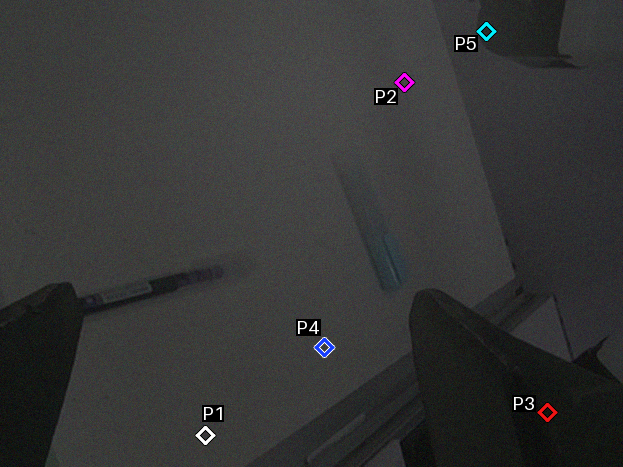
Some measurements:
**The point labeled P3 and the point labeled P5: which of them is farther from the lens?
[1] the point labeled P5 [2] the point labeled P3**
[1] the point labeled P5

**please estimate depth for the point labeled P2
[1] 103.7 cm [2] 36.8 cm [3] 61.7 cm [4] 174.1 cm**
[3] 61.7 cm

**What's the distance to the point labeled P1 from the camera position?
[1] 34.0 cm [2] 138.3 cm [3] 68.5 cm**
[1] 34.0 cm

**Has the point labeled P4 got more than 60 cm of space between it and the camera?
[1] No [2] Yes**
[1] No

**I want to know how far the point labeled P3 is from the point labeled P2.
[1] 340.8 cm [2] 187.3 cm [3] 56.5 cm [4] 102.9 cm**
[3] 56.5 cm

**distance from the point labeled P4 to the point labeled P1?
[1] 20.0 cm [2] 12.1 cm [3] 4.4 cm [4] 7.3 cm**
[2] 12.1 cm

